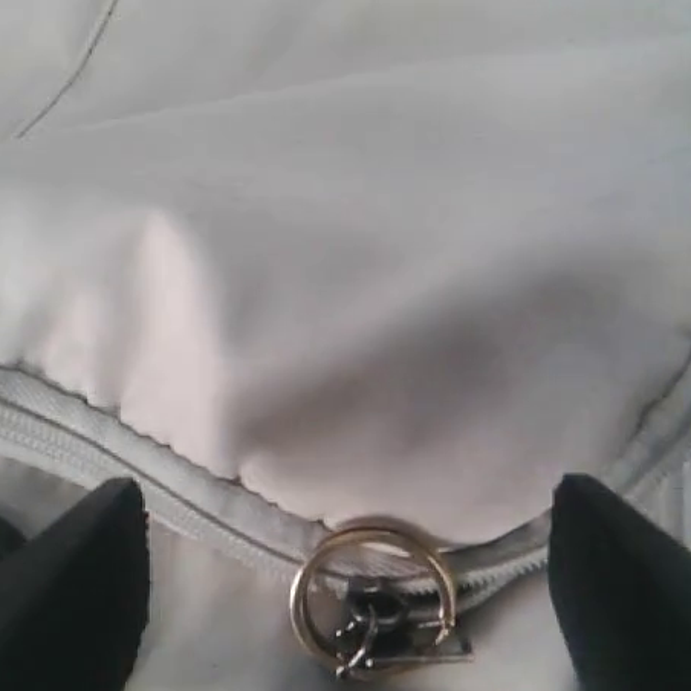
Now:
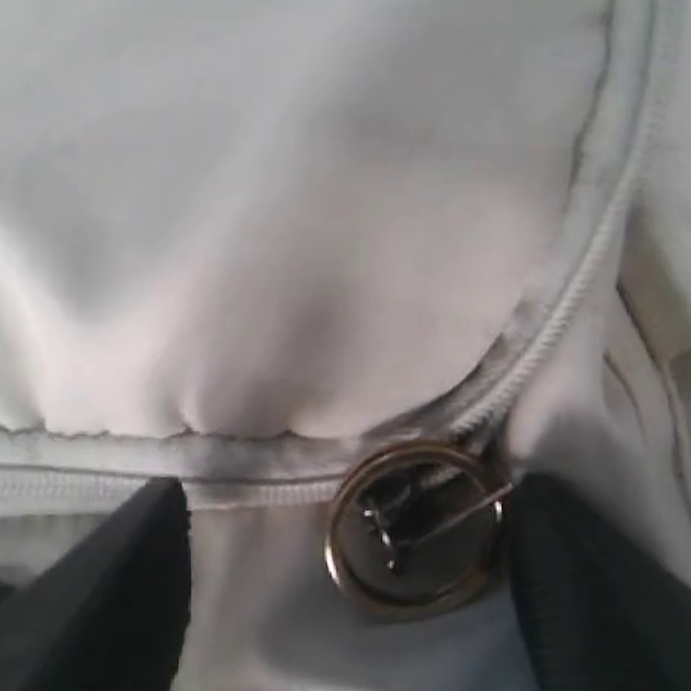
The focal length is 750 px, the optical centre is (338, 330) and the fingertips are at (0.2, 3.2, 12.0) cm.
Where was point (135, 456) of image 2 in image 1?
[184, 479]
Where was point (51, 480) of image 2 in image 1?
[101, 462]
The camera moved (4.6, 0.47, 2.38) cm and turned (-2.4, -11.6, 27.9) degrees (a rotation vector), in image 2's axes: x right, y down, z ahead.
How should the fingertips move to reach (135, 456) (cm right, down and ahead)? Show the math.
Match in image 1: (184, 479)
Lens distortion: small
With the camera's turn undone = (184, 479) rotated by (2.4, 11.6, -27.9) degrees = (411, 464)
Parallax in x = 411 - 135 = 276 px
Pixels from centre = 411 - 338 = 73 px
Depth = (focal length * move right - pixels from centre * move ahead) / parallax = (750 * 4.6 - 73 * 2.38) / 276 = (3450 - 173.74) / 276 = 3276.26 / 276 = 11.9 cm
Right of the camera = (x - centre x) * depth / focal length = (135 - 338) * 11.9 / 750 = -3.2 cm
Down from the camera = (y - centre y) * depth / focal length = (456 - 330) * 11.9 / 750 = 2.0 cm
Offset = (right, down, depth) - fingertips = (-3.2, 2.0, 11.9) - (0.2, 3.2, 12.0) = (-3.4, -1.2, -0.1) cm
If I closed now, would that point be between the fingertips? maybe
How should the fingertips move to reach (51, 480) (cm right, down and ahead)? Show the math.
Match in image 1: (101, 462)
Lens distortion: small
With the camera's turn undone = (101, 462) rotated by (2.4, 11.6, -27.9) degrees = (333, 483)
Parallax in x = 333 - 51 = 282 px
Pixels from centre = 333 - 338 = -5 px
Depth = (focal length * move right - pixels from centre * move ahead) / parallax = (750 * 4.6 - (-5) * 2.38) / 282 = (3450 - (-11.9)) / 282 = 3461.9 / 282 = 12.3 cm
Right of the camera = (x - centre x) * depth / focal length = (51 - 338) * 12.3 / 750 = -4.7 cm
Down from the camera = (y - centre y) * depth / focal length = (480 - 330) * 12.3 / 750 = 2.5 cm
Offset = (right, down, depth) - fingertips = (-4.7, 2.5, 12.3) - (0.2, 3.2, 12.0) = (-4.9, -0.7, 0.3) cm
If I closed now, would that point be between the fingertips? maybe
